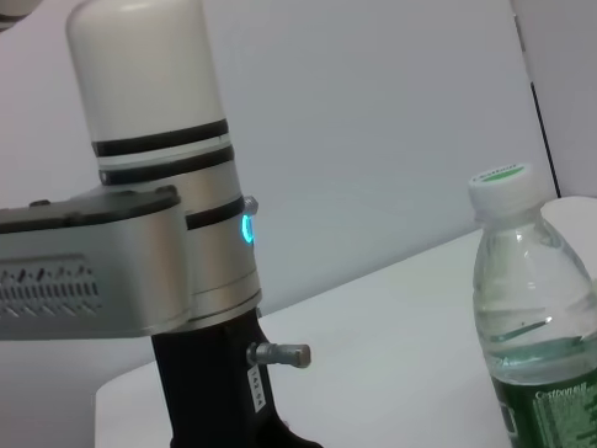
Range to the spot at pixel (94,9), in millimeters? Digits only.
285
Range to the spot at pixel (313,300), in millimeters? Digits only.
825
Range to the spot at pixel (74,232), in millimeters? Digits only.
266
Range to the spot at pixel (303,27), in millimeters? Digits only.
800
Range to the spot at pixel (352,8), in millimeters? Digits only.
810
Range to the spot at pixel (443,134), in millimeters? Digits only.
864
